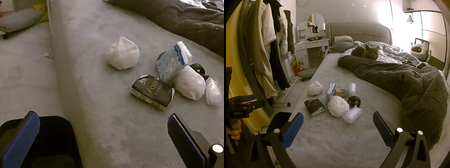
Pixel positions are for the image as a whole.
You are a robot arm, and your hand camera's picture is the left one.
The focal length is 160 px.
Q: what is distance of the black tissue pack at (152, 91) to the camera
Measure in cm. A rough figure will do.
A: 26 cm
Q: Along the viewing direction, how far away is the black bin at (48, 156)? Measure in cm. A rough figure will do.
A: 52 cm
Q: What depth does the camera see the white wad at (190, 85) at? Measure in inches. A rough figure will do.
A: 10 in
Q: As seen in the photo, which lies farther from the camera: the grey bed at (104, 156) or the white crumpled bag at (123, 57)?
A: The white crumpled bag
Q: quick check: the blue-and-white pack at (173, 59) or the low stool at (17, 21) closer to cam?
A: The blue-and-white pack
